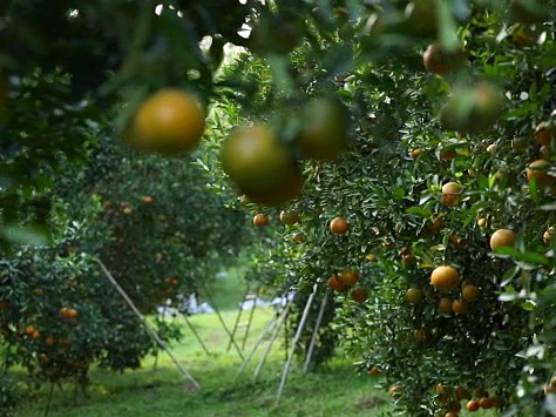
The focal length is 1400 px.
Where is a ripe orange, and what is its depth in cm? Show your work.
Pixel: (260, 166)
Edge pixels: (231, 132), (291, 199)
Span in the image = √((291 - 231)² + (199 - 132)²) = 90 px
True span ≈ 7.0 cm
Distance from the camera = focal length × true span / span in the image = 1400 × 7.0 / 90 = 108.9 cm
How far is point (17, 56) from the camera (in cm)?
109.9
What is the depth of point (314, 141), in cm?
110.4
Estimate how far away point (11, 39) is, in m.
1.097
